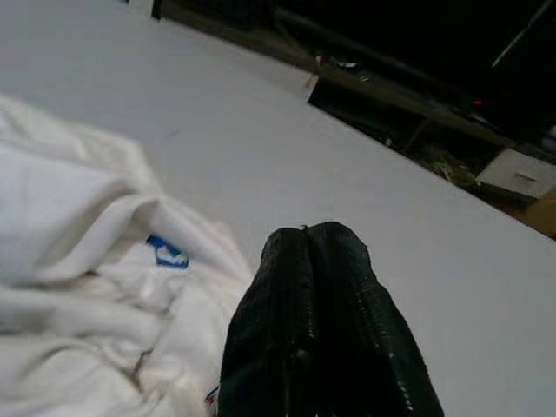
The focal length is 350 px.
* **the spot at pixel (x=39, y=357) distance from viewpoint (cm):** 14.2
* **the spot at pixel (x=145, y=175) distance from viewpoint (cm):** 26.5
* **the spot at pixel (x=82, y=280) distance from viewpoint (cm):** 16.3
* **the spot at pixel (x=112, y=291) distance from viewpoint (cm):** 16.6
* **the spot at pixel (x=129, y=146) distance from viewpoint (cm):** 26.6
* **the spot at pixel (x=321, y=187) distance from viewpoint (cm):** 39.6
